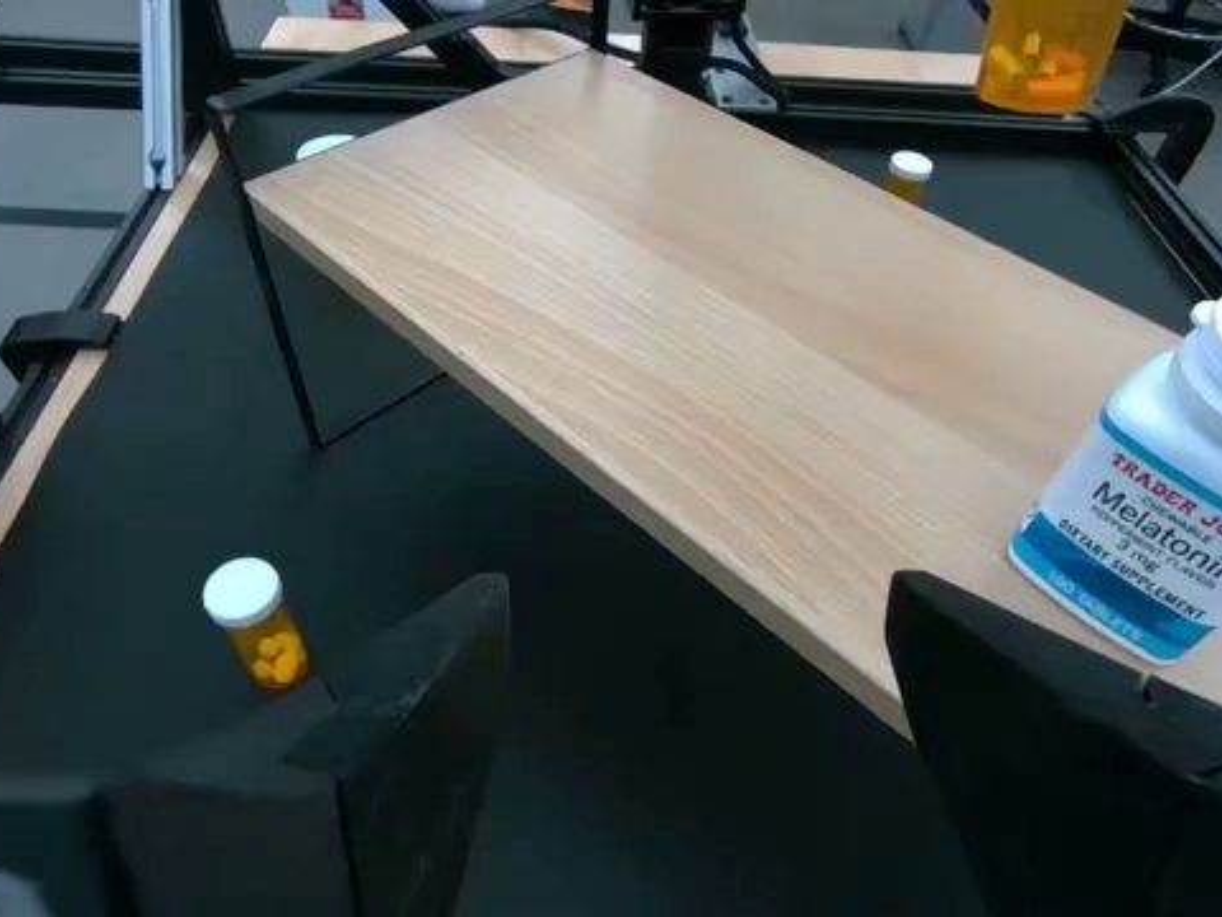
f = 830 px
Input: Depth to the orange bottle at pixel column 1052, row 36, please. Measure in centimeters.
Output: 27.4 cm
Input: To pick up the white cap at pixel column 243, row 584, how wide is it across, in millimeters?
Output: 27 mm
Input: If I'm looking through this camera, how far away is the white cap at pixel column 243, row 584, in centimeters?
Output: 30.0 cm
